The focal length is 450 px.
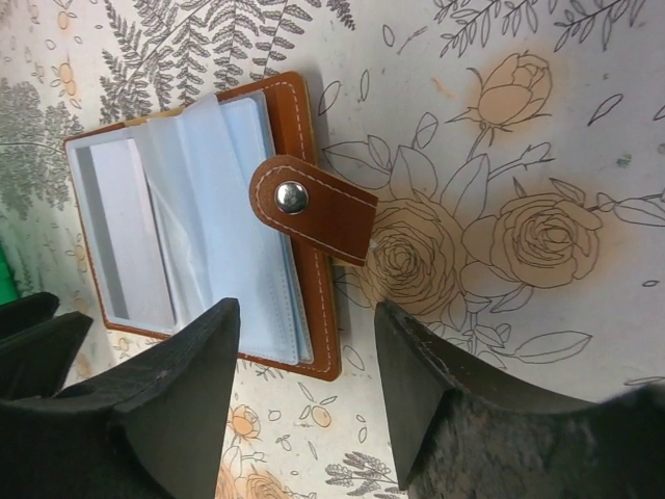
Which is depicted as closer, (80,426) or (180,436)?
(80,426)

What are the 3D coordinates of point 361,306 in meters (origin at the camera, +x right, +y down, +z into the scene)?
(0.010, 0.020, 0.158)

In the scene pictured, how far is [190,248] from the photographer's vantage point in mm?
175

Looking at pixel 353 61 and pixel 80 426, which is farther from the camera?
pixel 353 61

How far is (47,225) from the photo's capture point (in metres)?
0.262

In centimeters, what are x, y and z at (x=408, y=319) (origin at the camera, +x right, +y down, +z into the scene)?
(2.0, 1.9, 12.2)

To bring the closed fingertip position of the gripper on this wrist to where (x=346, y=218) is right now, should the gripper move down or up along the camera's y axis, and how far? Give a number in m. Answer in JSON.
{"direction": "up", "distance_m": 0.029}

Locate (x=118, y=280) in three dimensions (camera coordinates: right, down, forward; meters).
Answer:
(-0.104, 0.015, 0.213)

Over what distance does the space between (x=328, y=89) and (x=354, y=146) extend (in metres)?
0.020

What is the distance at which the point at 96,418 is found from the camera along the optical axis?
0.164 ft

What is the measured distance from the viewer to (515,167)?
12.2 cm

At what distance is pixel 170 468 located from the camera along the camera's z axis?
7.6 centimetres

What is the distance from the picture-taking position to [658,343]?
4.52 inches

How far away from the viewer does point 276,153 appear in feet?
0.478

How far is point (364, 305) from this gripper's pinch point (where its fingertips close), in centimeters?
2.1

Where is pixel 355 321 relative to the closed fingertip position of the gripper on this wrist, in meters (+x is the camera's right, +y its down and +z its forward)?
(0.017, 0.006, 0.012)

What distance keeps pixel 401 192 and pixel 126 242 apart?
0.132m

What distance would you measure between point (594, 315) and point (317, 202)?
8.0cm

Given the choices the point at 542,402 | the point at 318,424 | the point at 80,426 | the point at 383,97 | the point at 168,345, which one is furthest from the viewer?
the point at 318,424

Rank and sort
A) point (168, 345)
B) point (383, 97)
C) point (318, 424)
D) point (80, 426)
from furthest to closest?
point (318, 424) > point (383, 97) > point (168, 345) > point (80, 426)

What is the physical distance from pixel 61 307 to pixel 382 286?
0.745ft

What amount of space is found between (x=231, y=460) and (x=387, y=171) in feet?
0.536

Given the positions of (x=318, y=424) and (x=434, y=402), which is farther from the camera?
(x=318, y=424)

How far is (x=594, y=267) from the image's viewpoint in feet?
0.387

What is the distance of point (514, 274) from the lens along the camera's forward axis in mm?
129

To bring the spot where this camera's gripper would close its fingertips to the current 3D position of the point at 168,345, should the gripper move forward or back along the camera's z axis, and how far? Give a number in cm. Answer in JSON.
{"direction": "back", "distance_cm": 5.0}

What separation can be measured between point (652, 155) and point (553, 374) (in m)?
0.062
